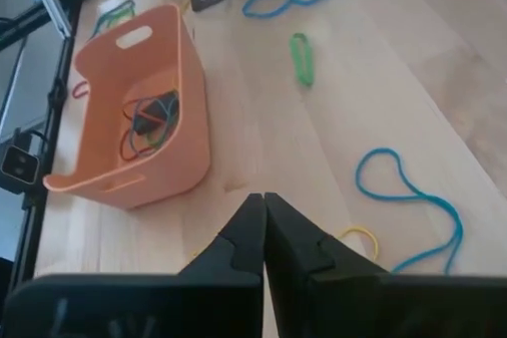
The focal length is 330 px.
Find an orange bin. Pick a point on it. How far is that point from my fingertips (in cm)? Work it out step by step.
Where the fingertips would meet: pixel (259, 218), depth ≈ 10.9 cm
Orange bin: pixel (130, 72), depth ≈ 40.4 cm
Forward = object depth - fingertip depth = 40.4 - 10.9 = 29.5 cm
Right of the fingertips ≈ -13.2 cm
Down from the fingertips ≈ -13.0 cm
Total distance = √(forward² + right² + down²) = √(29.5² + (-13.2)² + (-13.0)²) = 34.8 cm
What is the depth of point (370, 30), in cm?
32.4
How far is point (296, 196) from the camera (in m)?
0.270
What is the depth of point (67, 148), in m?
0.435
